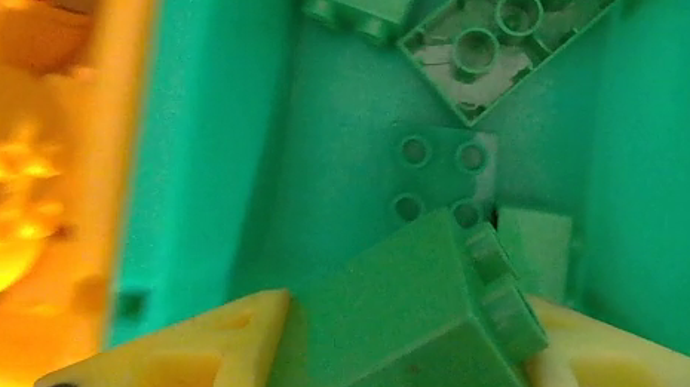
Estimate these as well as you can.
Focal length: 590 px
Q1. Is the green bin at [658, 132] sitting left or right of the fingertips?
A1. Right

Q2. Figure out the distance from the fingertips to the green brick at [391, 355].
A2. 3.0 centimetres

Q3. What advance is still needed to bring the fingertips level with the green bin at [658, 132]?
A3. 5.4 centimetres

